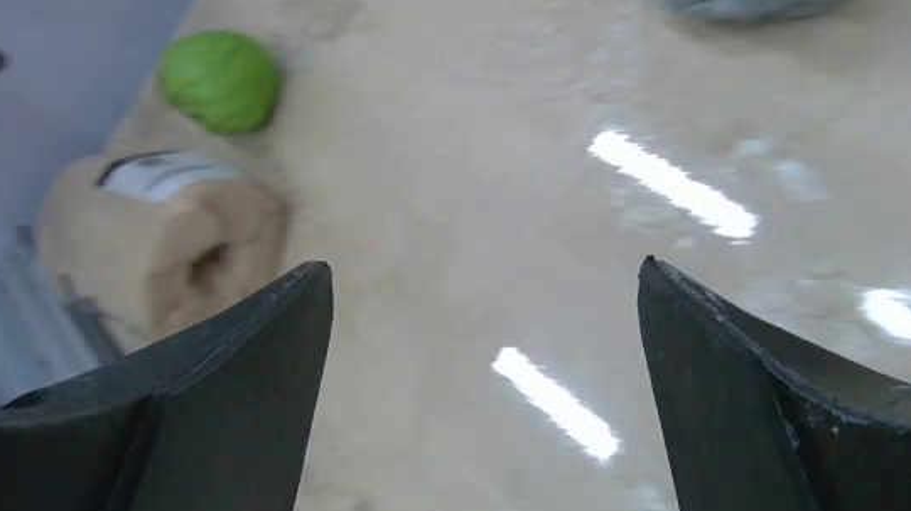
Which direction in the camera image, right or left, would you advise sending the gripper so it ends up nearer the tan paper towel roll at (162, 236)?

Left

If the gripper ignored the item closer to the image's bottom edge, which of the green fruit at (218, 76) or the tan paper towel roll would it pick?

The green fruit

